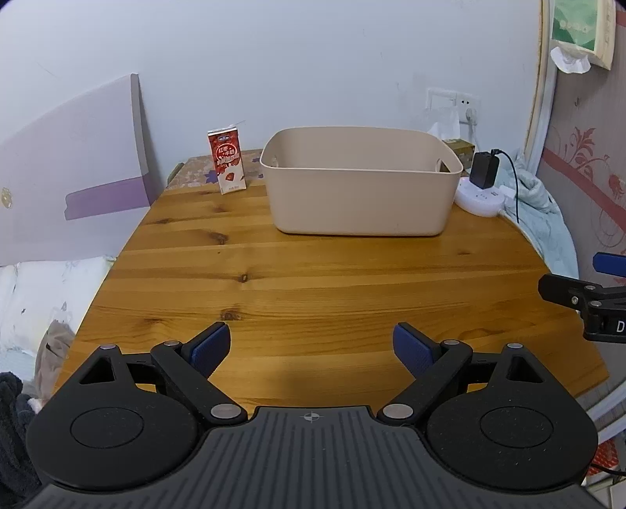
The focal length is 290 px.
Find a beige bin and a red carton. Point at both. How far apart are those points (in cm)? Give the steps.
Beige bin: at (331, 181), depth ≈ 36.7 cm
Red carton: at (222, 140), depth ≈ 50.0 cm
Gap in the image plane ≈ 22.8 cm
Depth gap = 50.0 - 36.7 = 13.3 cm
Distance = sqrt(gap in the image plane^2 + depth gap^2) = sqrt(22.8^2 + 13.3^2) = 26.4 cm
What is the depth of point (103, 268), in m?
0.765
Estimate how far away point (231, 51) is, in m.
0.578
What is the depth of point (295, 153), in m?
0.539
